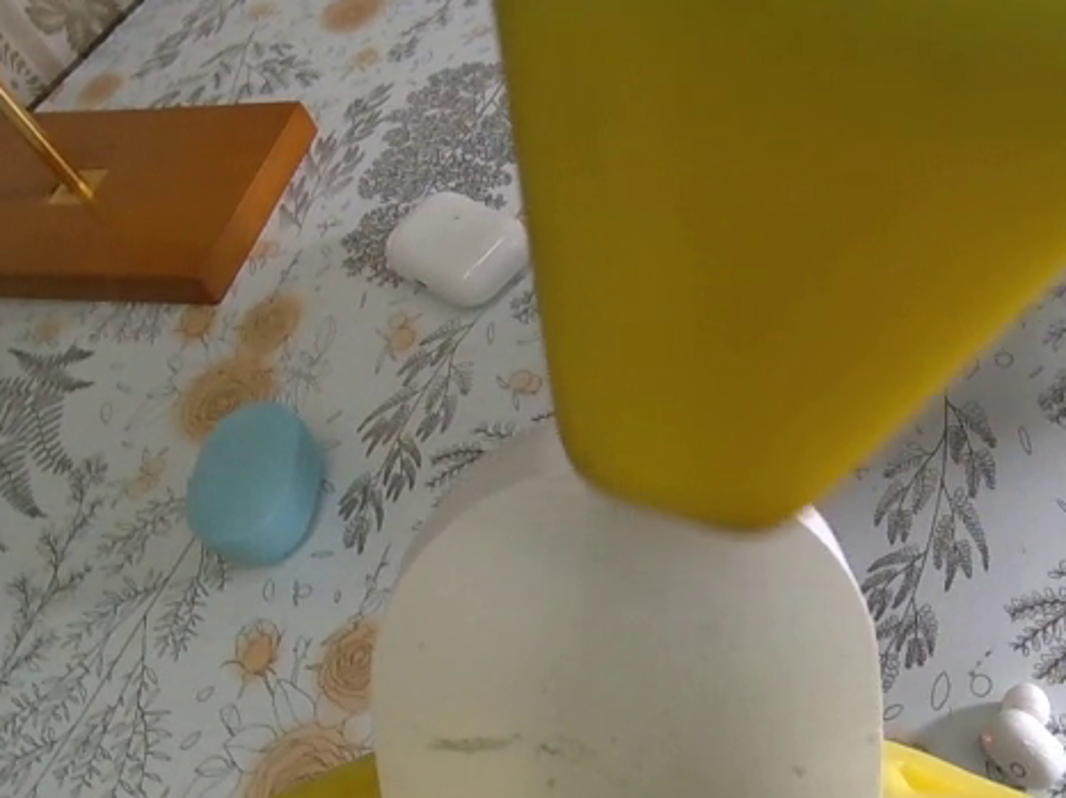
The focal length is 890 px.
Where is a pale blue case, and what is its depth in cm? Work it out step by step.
Pixel: (255, 481)
Endpoints: (230, 561), (285, 406)
Span in pixels = √((285 − 230)² + (561 − 406)²) = 164 px
Actual span ≈ 5.9 cm
Depth = focal length × actual span / span in pixels = 890 × 5.9 / 164 = 32.0 cm
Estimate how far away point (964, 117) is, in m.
0.035
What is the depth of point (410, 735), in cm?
6.2
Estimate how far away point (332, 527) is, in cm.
32.3
